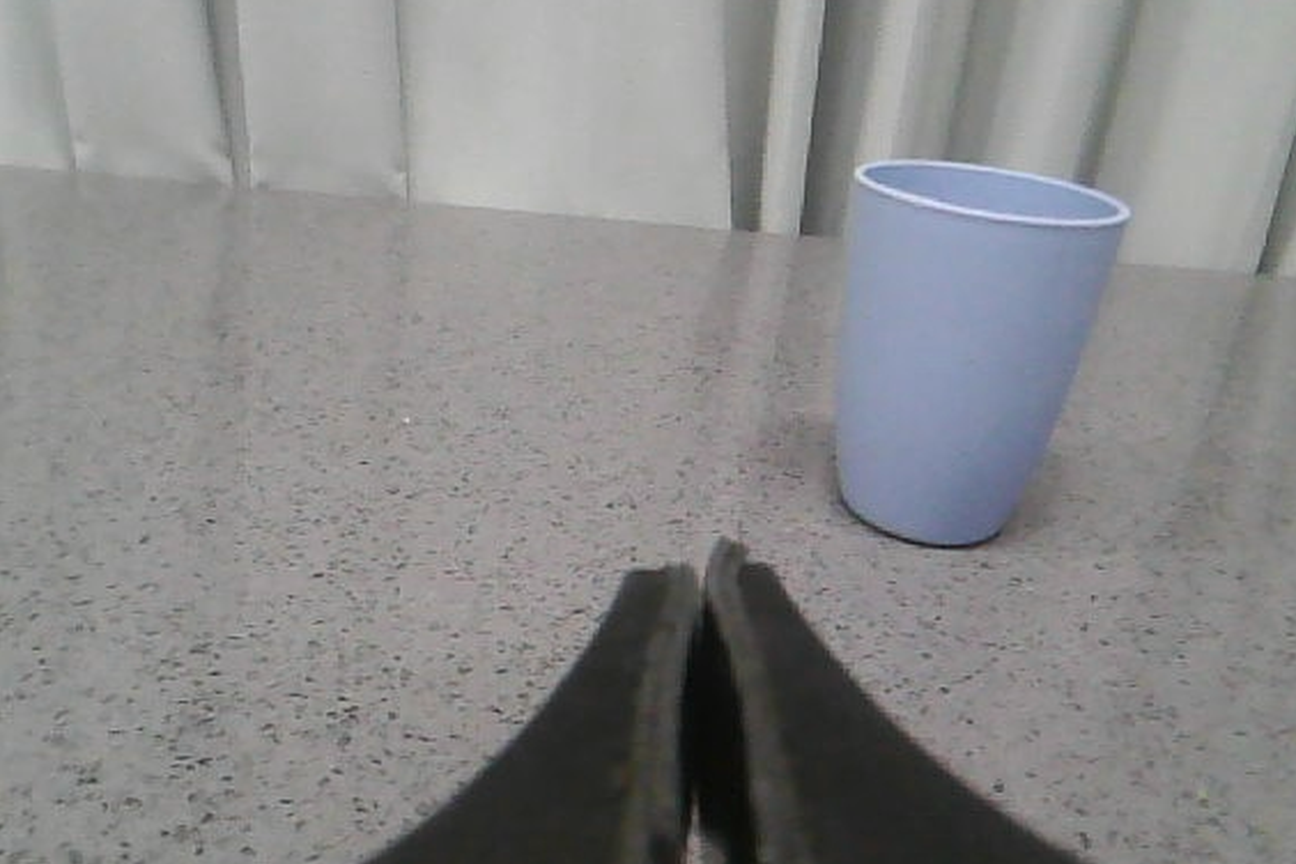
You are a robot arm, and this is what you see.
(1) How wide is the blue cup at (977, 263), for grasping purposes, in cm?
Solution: 6.7cm
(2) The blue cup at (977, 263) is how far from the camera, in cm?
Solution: 29.8cm
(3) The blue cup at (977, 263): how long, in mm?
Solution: 122mm
